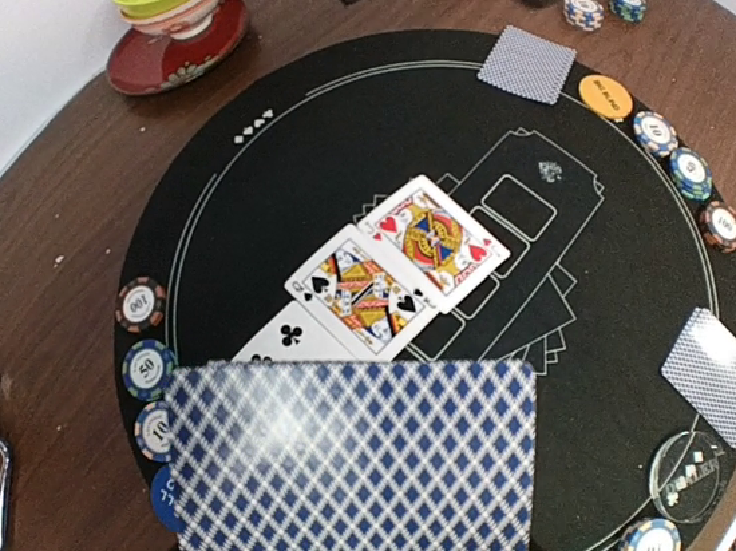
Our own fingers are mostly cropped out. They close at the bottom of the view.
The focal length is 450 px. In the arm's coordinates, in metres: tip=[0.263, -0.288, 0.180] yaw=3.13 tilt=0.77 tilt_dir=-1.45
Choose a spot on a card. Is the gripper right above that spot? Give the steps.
Card: at (418, 224)
Where the gripper would land: (356, 543)
Gap right in the image ≈ 0.021 m
Gap up in the image ≈ 0.169 m
Image right, in the arm's axes = (cos(yaw), sin(yaw)) = (cos(3.13), sin(3.13)) = (-1.000, 0.012)
Image up, in the arm's axes = (-sin(yaw), cos(yaw)) = (-0.012, -1.000)
Move = gap right × image right + gap up × image up = 0.021 × (-1.000, 0.012) + 0.169 × (-0.012, -1.000) = (-0.023, -0.169) m
New position = tip + move = (0.263, -0.288) + (-0.023, -0.169) = (0.240, -0.457) m
Length of the move = √((-0.023)² + (-0.169)²) = 0.171 m
Lined up (within 0.02 m)? 0.171 ≥ 0.02, so no
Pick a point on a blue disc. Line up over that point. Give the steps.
Blue disc: at (162, 503)
Where the gripper would land: (356, 543)
Gap right in the image ≈ -0.146 m
Gap up in the image ≈ -0.016 m (measured parallel to the ground, though from here the point appears above the landing spot)
Image right, in the arm's axes = (cos(yaw), sin(yaw)) = (cos(3.13), sin(3.13)) = (-1.000, 0.012)
Image up, in the arm's axes = (-sin(yaw), cos(yaw)) = (-0.012, -1.000)
Move = gap right × image right + gap up × image up = -0.146 × (-1.000, 0.012) + (-0.016) × (-0.012, -1.000) = (0.146, 0.014) m
New position = tip + move = (0.263, -0.288) + (0.146, 0.014) = (0.409, -0.274) m
Length of the move = √(0.146² + 0.014²) = 0.147 m
Already lined up (within 0.02 m)? 0.147 ≥ 0.02, so no
